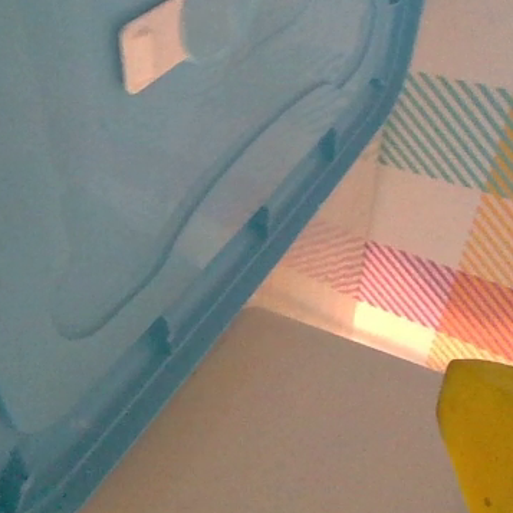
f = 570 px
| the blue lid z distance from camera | 0.14 meters |
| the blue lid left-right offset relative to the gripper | left by 0.03 meters |
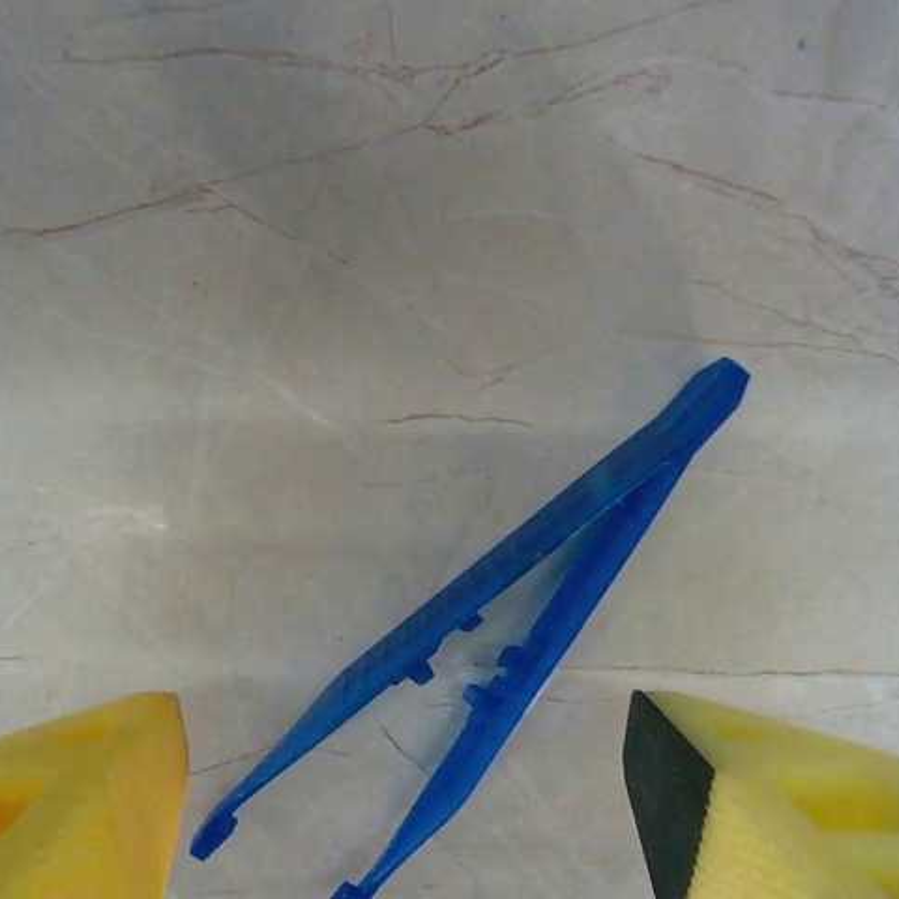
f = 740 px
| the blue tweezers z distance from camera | 0.09 meters |
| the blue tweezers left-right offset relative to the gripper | right by 0.03 meters |
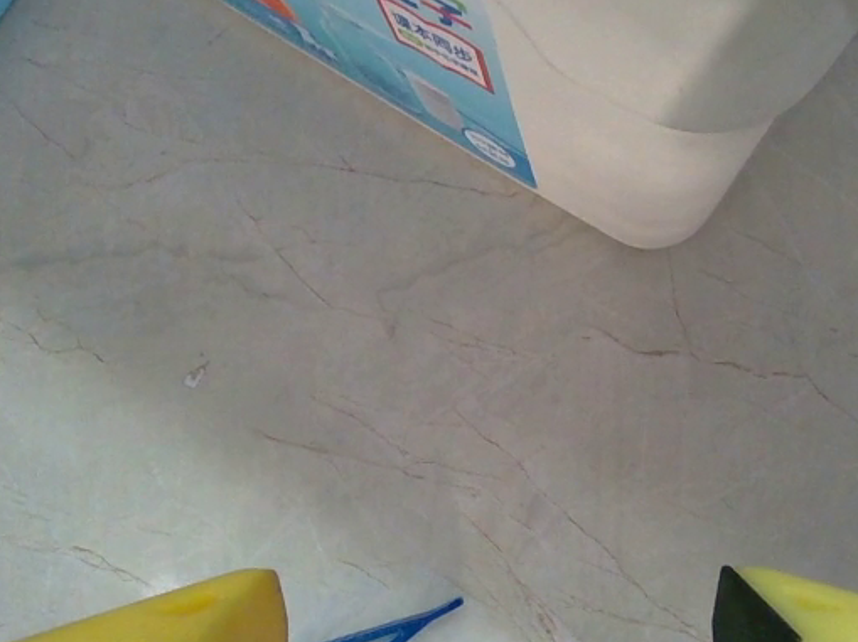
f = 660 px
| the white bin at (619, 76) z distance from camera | 0.11 meters |
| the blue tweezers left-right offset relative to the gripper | left by 0.03 meters |
